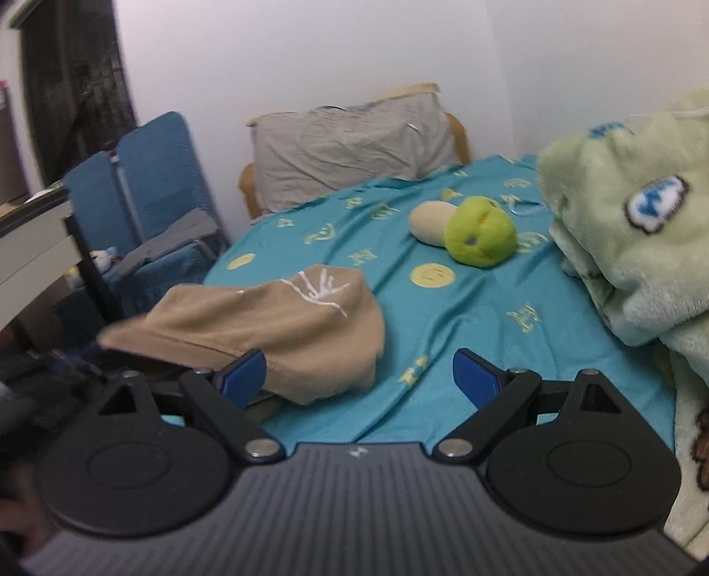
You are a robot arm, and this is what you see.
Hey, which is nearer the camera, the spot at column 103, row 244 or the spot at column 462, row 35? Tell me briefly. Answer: The spot at column 462, row 35, it seems.
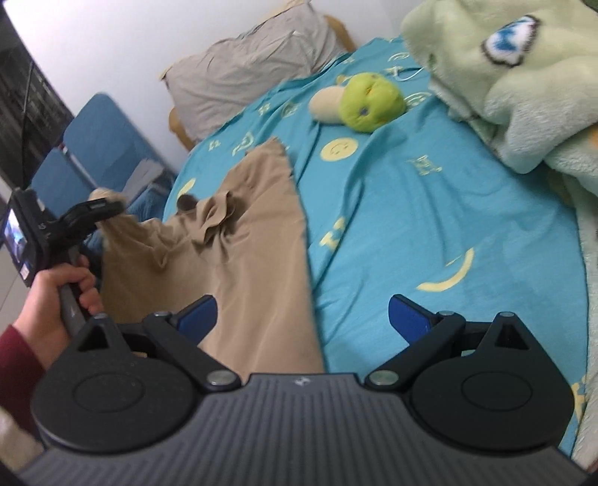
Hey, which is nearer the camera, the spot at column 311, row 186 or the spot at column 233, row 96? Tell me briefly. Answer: The spot at column 311, row 186, it seems.
